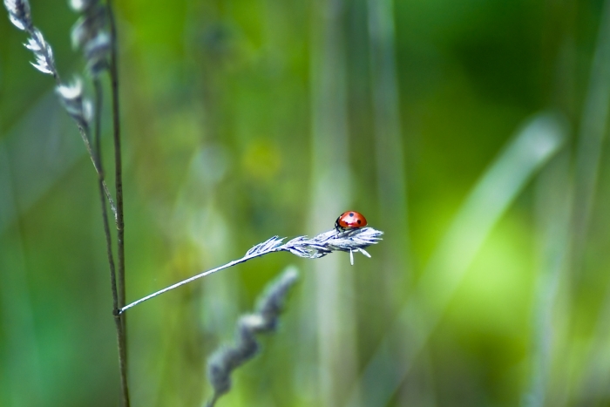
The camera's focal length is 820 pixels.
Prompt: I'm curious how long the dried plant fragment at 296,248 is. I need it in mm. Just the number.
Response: 60

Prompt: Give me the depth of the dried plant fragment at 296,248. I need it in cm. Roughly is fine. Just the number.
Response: 17

